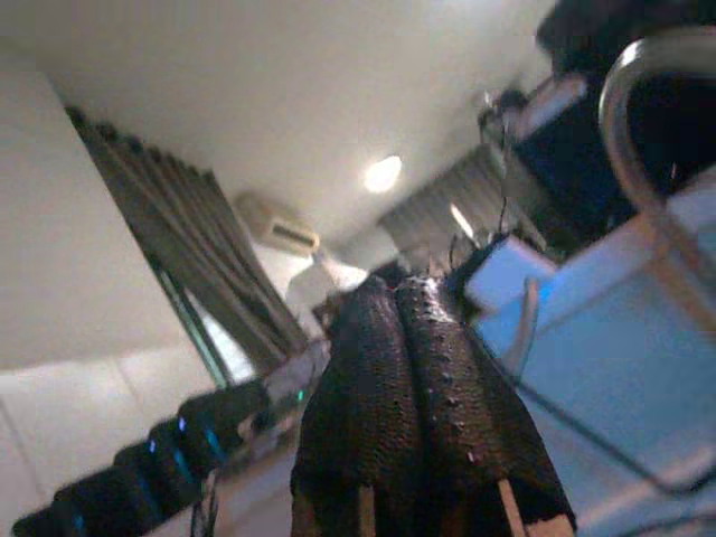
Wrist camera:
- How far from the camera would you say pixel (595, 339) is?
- 0.401 m.
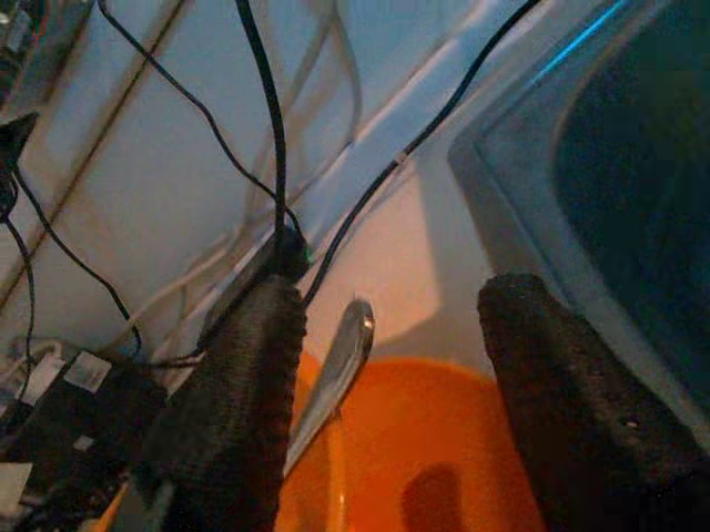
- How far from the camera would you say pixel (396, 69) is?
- 0.338 m.
